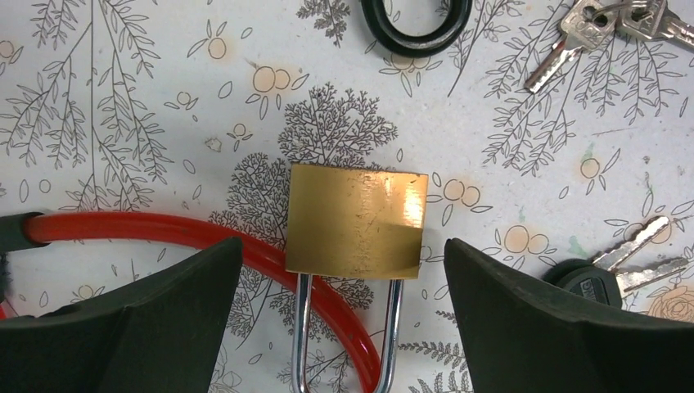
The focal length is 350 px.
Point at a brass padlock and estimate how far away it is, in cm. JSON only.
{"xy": [355, 224], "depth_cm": 13.8}
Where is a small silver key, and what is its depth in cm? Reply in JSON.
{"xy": [608, 261], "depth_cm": 15.6}
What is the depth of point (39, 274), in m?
0.175
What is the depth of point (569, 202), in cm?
15.4
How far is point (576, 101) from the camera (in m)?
0.146
